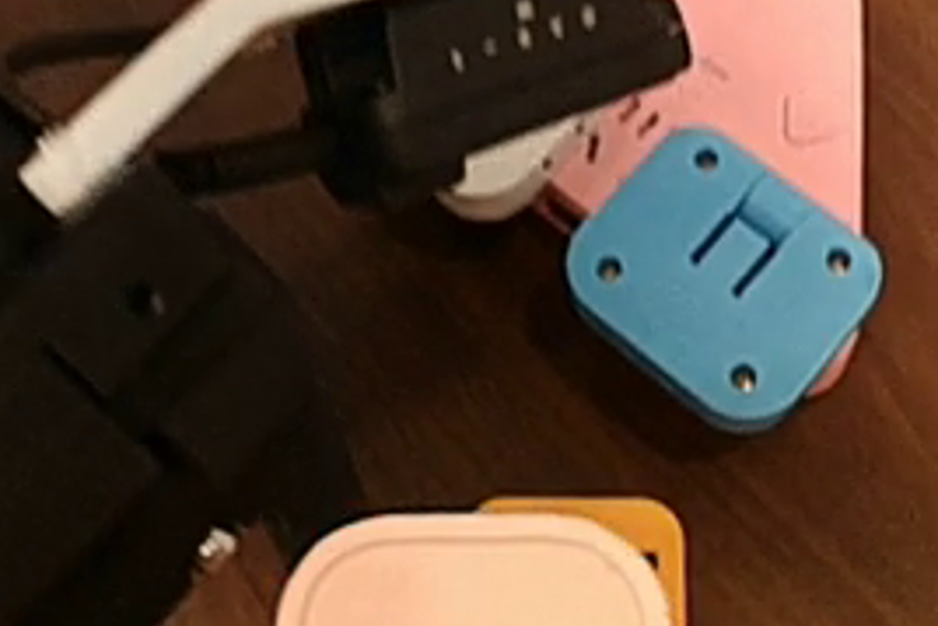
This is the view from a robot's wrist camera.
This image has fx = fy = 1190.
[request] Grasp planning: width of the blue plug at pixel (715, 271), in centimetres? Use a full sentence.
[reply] Side to side, the width of the blue plug at pixel (715, 271) is about 6.3 cm.
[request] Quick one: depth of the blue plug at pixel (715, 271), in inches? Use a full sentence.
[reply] Relative to the camera, the blue plug at pixel (715, 271) sits at a depth of 10.6 in.
